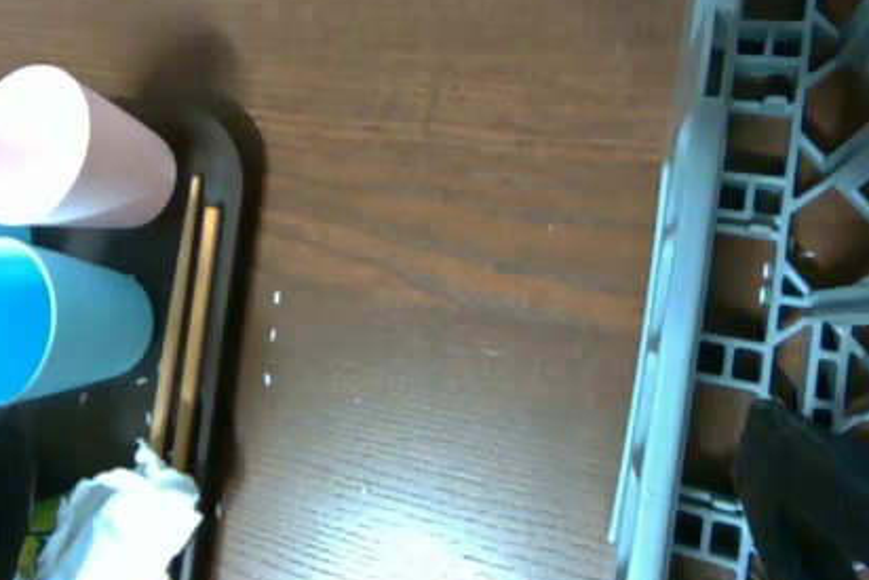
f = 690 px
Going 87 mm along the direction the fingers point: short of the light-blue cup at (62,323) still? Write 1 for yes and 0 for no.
1
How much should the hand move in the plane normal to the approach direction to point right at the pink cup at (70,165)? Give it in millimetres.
147 mm to the left, 39 mm down.
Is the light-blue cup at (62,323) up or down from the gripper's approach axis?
Down.
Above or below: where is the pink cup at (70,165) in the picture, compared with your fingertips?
Above.
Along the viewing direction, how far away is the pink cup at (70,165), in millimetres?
312 mm.
